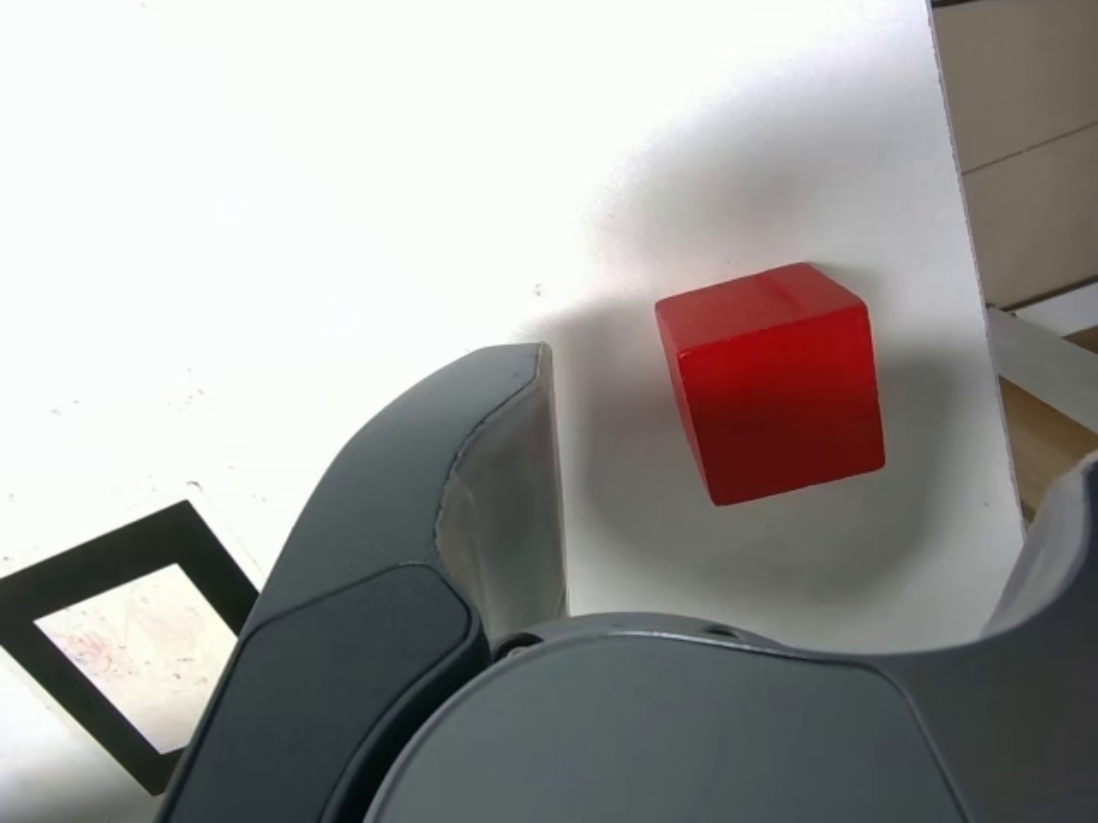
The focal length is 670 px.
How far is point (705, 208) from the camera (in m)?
0.167
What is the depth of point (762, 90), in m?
0.156
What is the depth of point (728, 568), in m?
0.210
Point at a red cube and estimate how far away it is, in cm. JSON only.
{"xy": [783, 386], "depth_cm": 14.1}
